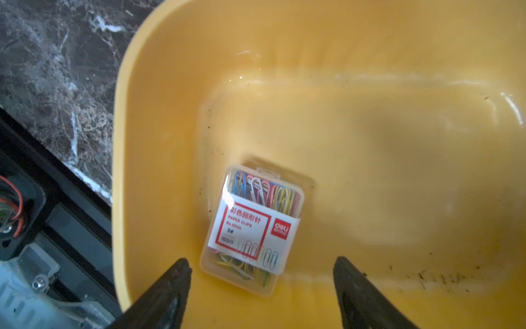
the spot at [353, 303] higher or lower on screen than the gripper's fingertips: lower
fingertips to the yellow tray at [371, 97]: 12.6 cm
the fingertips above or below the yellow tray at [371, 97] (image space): below
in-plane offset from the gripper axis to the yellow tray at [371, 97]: 7.6 cm right; 6.9 cm up
